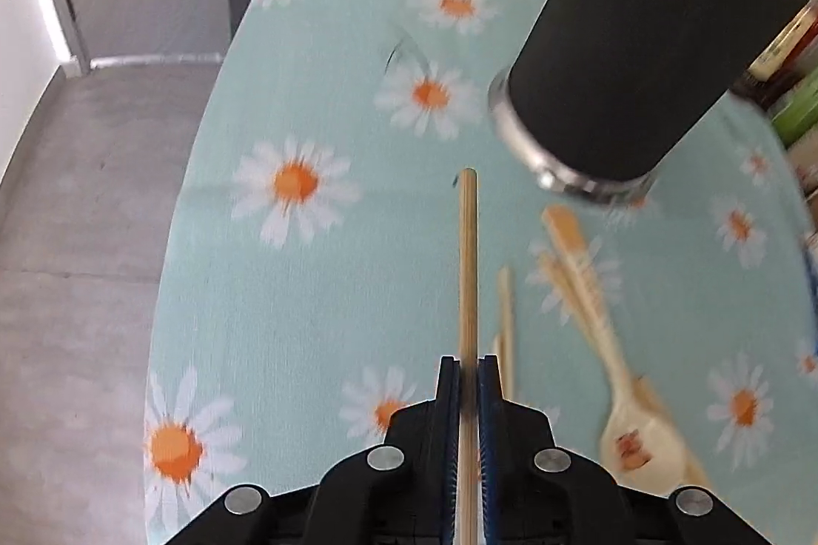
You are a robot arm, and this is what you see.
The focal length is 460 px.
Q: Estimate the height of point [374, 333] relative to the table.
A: Roughly 0.0 inches
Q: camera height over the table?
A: Roughly 7.2 inches
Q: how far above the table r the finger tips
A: Roughly 2.3 inches
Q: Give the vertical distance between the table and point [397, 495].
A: Roughly 3.9 inches
